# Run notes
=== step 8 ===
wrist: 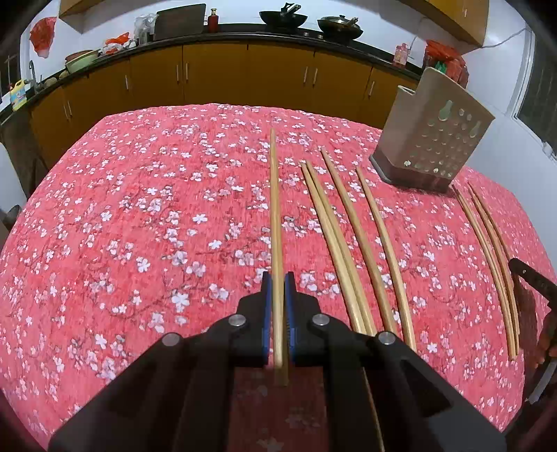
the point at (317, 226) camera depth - 16.4 centimeters
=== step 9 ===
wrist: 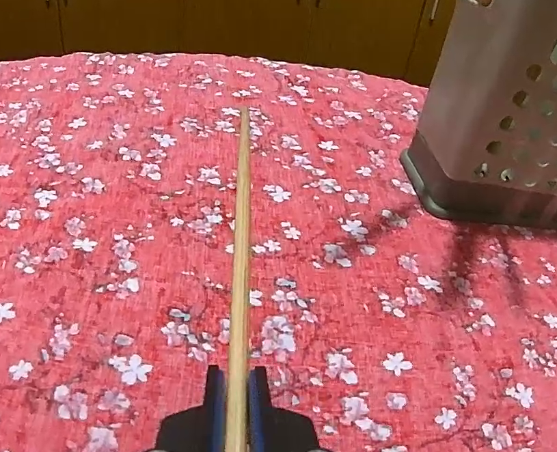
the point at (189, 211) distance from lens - 17.9 centimeters
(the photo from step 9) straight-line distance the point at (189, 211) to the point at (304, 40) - 122.8 centimeters
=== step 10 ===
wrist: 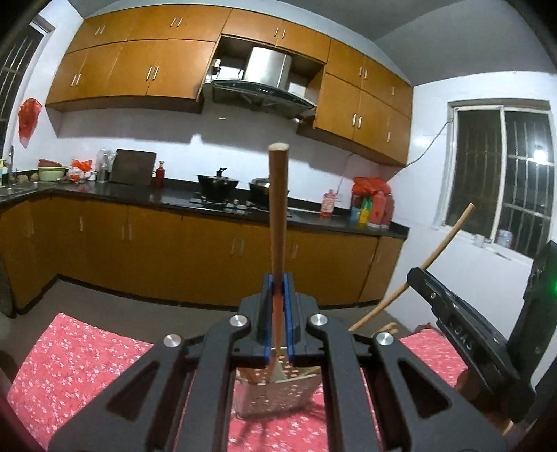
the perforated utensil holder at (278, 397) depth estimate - 25.1 centimeters
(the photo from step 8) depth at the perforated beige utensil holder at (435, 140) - 17.0 centimeters
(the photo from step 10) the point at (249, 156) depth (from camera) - 180.8 centimeters
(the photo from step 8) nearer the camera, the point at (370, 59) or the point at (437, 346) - the point at (437, 346)
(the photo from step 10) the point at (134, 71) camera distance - 100.9 centimeters
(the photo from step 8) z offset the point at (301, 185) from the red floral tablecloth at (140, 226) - 5.3 centimeters
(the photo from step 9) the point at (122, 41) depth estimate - 117.6 centimeters
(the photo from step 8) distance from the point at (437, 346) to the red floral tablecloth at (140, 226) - 24.5 centimeters
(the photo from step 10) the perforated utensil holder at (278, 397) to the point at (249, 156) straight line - 180.7 centimeters
